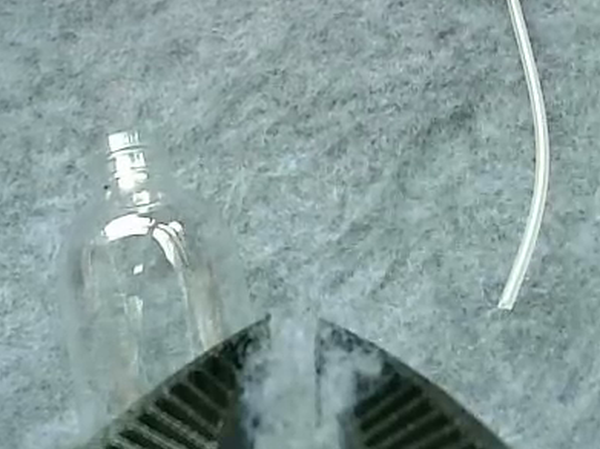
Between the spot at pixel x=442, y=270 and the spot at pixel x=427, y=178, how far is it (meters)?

Roughly 0.026 meters.

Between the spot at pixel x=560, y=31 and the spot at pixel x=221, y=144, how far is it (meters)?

Roughly 0.099 meters.

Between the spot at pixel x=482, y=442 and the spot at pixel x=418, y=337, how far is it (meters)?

Roughly 0.074 meters.

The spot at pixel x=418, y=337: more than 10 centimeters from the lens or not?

Yes.

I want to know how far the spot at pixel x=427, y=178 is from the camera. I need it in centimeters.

Roughly 18.3 centimeters.

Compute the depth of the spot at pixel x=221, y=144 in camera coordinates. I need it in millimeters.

Roughly 196 millimeters.

